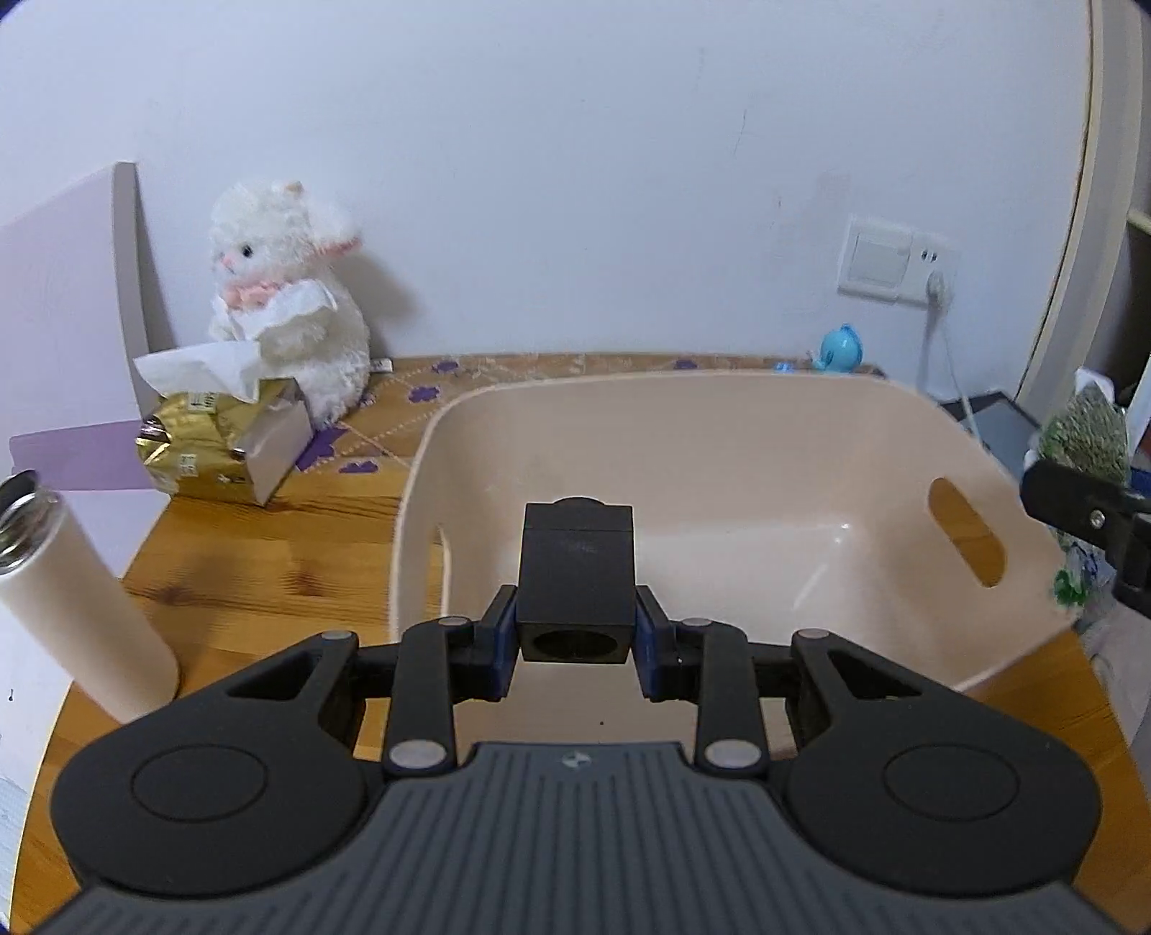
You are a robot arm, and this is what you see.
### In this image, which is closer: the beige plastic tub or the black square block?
black square block

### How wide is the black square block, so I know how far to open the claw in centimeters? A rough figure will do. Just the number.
3

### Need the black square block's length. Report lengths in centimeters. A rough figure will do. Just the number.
5

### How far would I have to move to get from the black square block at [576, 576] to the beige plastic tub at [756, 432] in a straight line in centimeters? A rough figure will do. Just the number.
22

